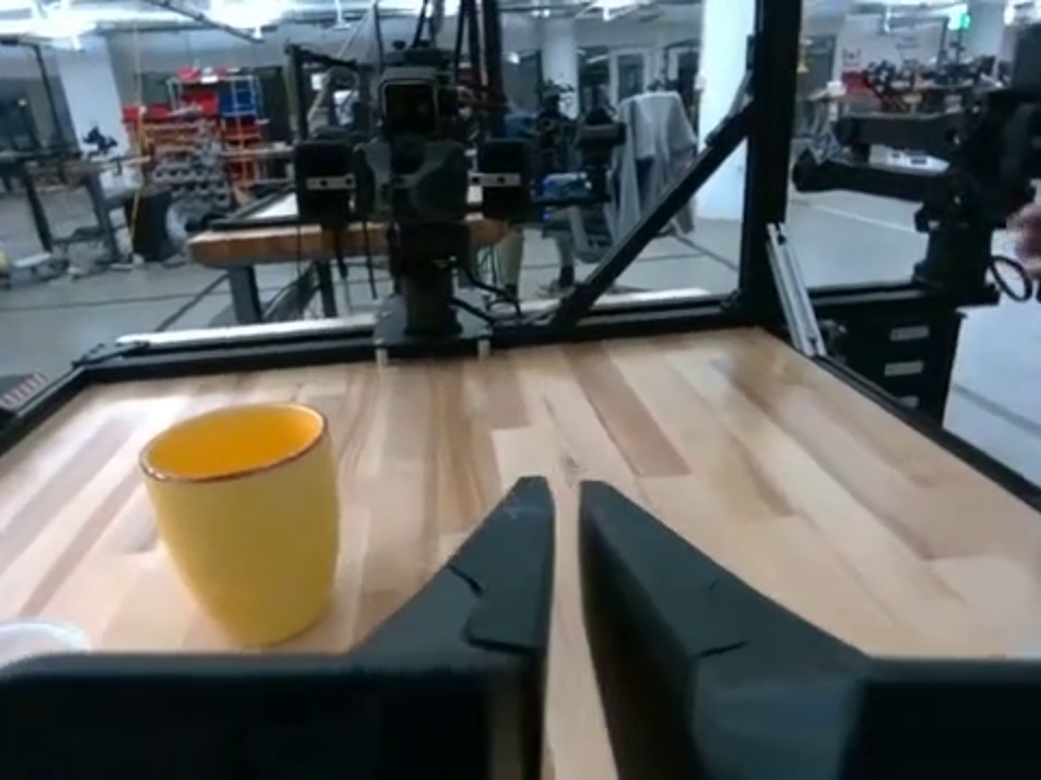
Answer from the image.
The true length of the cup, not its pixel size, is 12.1 centimetres.
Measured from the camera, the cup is 30.8 centimetres away.
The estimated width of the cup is 7.9 centimetres.
